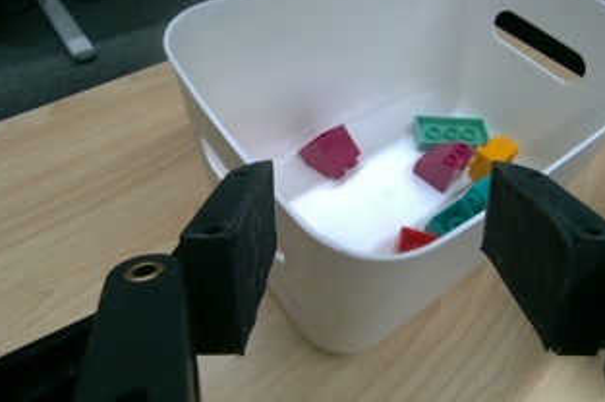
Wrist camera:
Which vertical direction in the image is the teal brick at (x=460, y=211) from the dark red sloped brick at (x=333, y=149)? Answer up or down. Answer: down
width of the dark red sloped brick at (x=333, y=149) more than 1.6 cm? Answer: yes
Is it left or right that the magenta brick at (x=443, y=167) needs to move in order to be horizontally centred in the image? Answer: left
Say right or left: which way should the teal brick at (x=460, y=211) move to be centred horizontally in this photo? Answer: left
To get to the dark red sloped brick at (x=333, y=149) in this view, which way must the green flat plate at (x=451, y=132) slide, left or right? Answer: left
